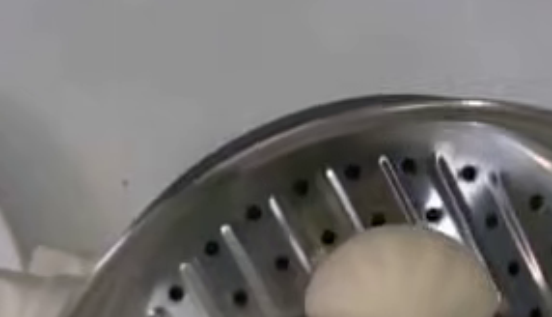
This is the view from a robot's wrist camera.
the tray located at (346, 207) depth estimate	27.2 centimetres.
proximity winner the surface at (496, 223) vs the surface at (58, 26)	The surface at (496, 223).
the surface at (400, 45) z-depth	42.0 centimetres.
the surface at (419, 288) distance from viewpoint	22.1 centimetres.
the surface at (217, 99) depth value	42.4 centimetres.
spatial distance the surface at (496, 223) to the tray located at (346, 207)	6.9 centimetres.
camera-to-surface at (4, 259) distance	41.2 centimetres.
